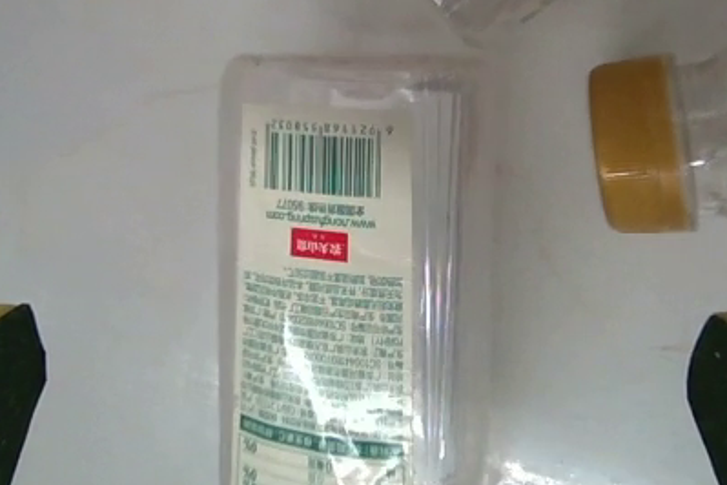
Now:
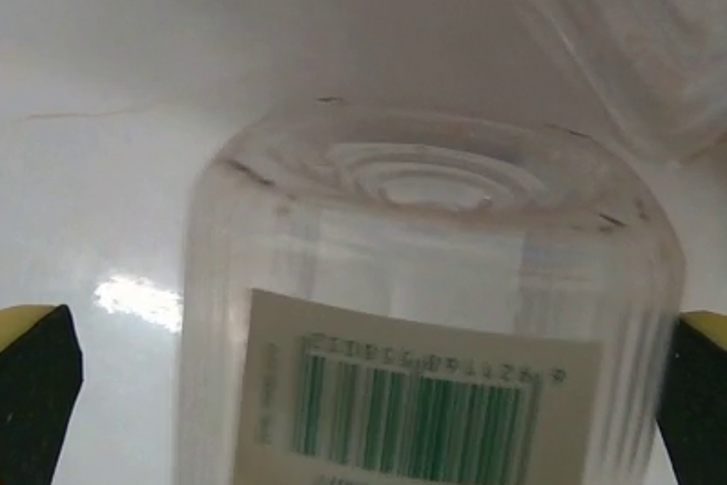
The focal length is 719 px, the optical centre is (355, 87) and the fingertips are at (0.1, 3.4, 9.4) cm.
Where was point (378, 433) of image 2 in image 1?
[304, 170]
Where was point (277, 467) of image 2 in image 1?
[260, 198]
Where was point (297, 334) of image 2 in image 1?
[265, 122]
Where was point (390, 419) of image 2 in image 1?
[309, 161]
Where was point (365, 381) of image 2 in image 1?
[296, 142]
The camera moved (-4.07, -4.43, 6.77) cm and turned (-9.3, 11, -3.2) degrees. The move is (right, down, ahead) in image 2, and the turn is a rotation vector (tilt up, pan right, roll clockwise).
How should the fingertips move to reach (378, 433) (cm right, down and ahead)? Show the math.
In image 1: (304, 170)
Lens distortion: small
Without the rotation = (304, 170) rotated by (9.3, -11, 3.2) degrees = (161, 46)
Disparity in y = 46 − 433 = -387 px
Pixels from centre = 46 − 87 = -41 px
Depth = (focal length × move down − pixels from centre × move ahead) ÷ disparity = (719 × (-4.43) − (-41) × 6.77) ÷ (-387) = (-3185.17 − (-277.57)) ÷ (-387) = -2907.6 ÷ (-387) = 7.5 cm
Right of the camera = (x − centre x) × depth ÷ focal length = (378 − 355) × 7.5 ÷ 719 = 0.2 cm
Down from the camera = (y − centre y) × depth ÷ focal length = (433 − 87) × 7.5 ÷ 719 = 3.6 cm
Offset = (right, down, depth) − fingertips = (0.2, 3.6, 7.5) − (0.1, 3.4, 9.4) = (0.1, 0.2, -1.9) cm
Would the fingertips close on that exact spot? yes
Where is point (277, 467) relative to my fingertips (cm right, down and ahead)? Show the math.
In image 1: (260, 198)
Lens distortion: small
Without the rotation = (260, 198) rotated by (9.3, -11, 3.2) degrees = (113, 73)
Disparity in y = 73 − 467 = -394 px
Pixels from centre = 73 − 87 = -14 px
Depth = (focal length × move down − pixels from centre × move ahead) ÷ disparity = (719 × (-4.43) − (-14) × 6.77) ÷ (-394) = (-3185.17 − (-94.78)) ÷ (-394) = -3090.39 ÷ (-394) = 7.8 cm
Right of the camera = (x − centre x) × depth ÷ focal length = (277 − 355) × 7.8 ÷ 719 = -0.8 cm
Down from the camera = (y − centre y) × depth ÷ focal length = (467 − 87) × 7.8 ÷ 719 = 4.1 cm
Offset = (right, down, depth) − fingertips = (-0.8, 4.1, 7.8) − (0.1, 3.4, 9.4) = (-0.9, 0.7, -1.6) cm
Would the fingertips close on that exact spot? yes
